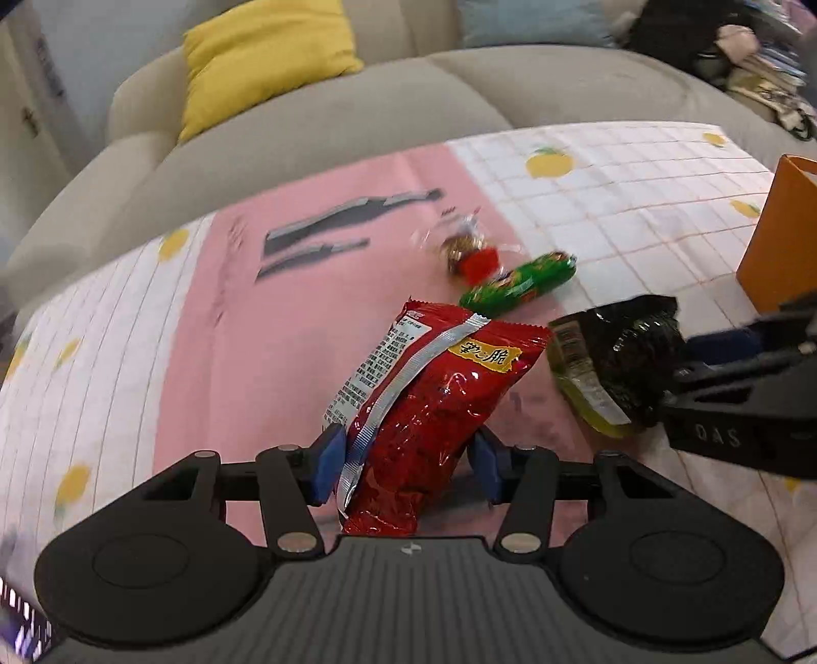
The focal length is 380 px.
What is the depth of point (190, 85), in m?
0.67
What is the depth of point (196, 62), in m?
0.66
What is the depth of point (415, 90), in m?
0.55
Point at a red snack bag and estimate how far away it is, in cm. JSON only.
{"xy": [443, 365], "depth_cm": 13.8}
